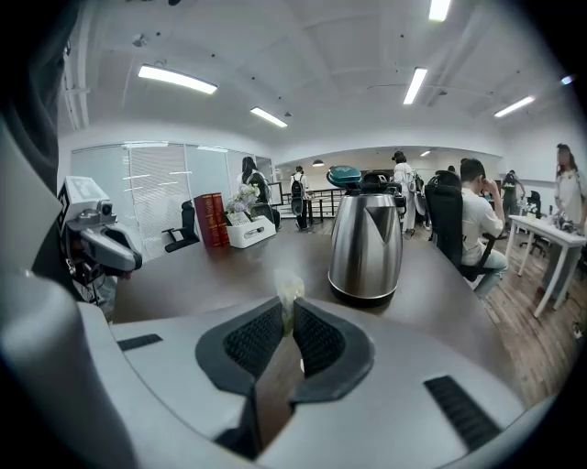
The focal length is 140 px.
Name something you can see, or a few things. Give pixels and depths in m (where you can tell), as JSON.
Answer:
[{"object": "kettle", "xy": [366, 243], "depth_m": 0.218}, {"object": "tea bag", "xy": [289, 291]}]

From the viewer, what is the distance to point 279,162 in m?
4.606

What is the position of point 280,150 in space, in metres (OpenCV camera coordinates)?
(-0.402, -2.804, 4.439)

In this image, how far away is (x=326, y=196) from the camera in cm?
441.0

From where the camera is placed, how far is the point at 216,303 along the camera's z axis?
0.275 metres

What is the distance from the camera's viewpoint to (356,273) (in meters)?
0.232

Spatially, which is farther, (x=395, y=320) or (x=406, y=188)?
(x=406, y=188)

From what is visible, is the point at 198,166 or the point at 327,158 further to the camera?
the point at 327,158

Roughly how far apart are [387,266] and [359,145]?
14.303ft

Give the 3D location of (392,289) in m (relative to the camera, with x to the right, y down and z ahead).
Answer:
(0.191, 0.111, 0.219)

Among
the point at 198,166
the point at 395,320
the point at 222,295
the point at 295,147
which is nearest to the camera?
the point at 395,320

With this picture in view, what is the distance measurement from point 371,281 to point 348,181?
227 millimetres

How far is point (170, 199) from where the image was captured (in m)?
2.133

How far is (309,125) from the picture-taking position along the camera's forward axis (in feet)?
12.011

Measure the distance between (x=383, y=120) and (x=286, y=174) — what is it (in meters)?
3.670

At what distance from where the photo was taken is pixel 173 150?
81.09 inches

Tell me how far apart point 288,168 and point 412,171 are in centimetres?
395.1

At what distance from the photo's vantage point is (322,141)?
146.58 inches
